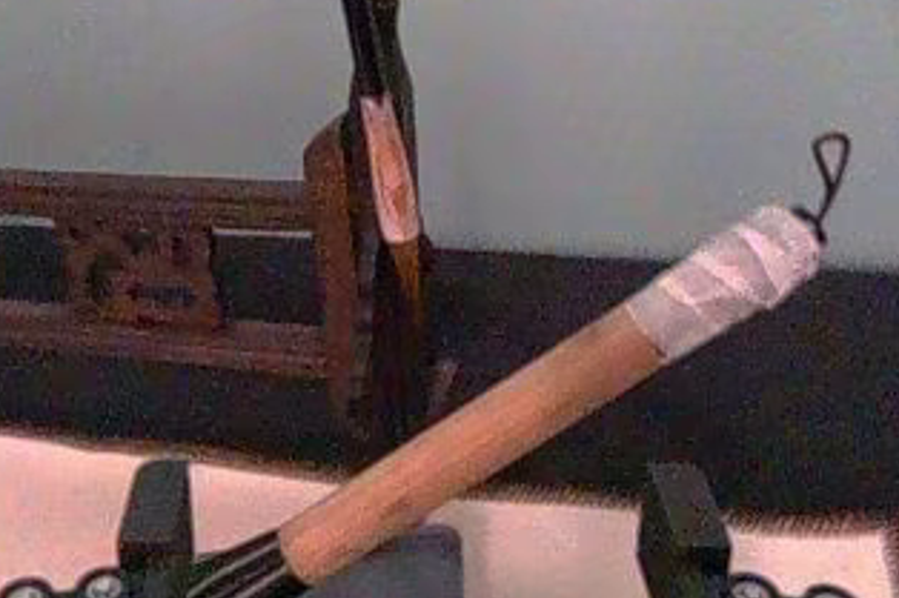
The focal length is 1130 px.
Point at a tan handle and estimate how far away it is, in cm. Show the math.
Location: (745, 270)
Endpoints: (285, 553), (809, 231)
Size in pixels = sqrt((809 - 285)^2 + (553 - 231)^2) = 615 px
Real size: about 11.5 cm
Distance from the camera = focal length * real size / size in pixels = 1130 * 11.5 / 615 = 21.1 cm
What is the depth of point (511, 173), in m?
0.462
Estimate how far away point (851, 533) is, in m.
0.304
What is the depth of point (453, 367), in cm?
36.3
